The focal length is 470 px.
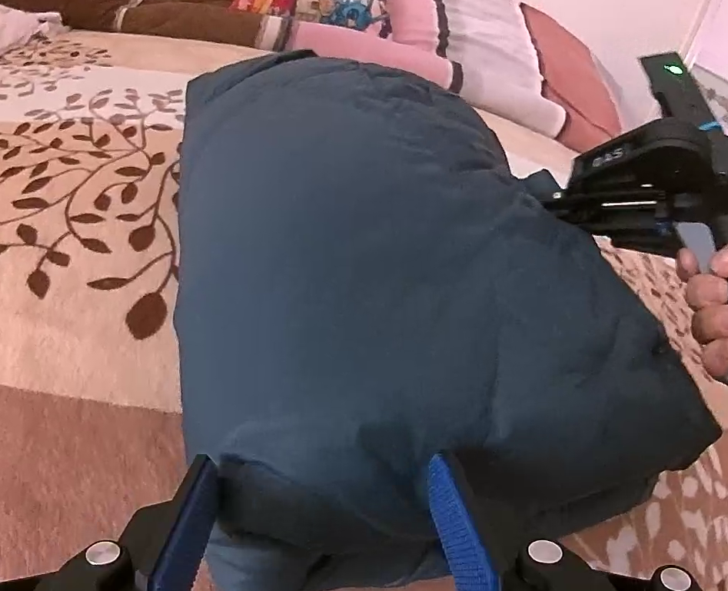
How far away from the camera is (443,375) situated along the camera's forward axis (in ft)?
0.426

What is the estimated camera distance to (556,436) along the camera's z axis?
13.3 cm

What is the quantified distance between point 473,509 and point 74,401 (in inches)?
6.99

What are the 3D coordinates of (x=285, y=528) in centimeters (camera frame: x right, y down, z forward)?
(-2.0, 6.2, 11.2)

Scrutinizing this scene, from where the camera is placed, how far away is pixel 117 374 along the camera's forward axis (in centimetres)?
19.8

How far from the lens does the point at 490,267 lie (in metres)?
0.158

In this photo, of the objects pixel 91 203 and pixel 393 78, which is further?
pixel 91 203

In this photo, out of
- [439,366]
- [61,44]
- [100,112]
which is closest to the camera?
[439,366]

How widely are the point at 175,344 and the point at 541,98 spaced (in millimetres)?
1220

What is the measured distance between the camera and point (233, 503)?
113mm

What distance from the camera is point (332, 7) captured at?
0.961 metres

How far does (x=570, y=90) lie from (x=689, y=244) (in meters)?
1.366

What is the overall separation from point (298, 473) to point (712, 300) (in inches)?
8.30

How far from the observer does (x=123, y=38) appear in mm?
737

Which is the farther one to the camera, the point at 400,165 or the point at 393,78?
the point at 393,78

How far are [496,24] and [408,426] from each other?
1.527m

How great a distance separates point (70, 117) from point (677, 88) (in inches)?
20.52

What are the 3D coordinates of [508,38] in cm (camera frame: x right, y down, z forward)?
(46.1, -81.1, 126.3)

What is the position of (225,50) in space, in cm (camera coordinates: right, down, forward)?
(-25.4, -48.3, 79.6)

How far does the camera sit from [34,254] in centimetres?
23.4

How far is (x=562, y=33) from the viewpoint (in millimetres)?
1475

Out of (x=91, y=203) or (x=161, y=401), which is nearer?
(x=161, y=401)

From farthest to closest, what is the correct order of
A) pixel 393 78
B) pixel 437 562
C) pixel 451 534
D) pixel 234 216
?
pixel 393 78, pixel 234 216, pixel 437 562, pixel 451 534
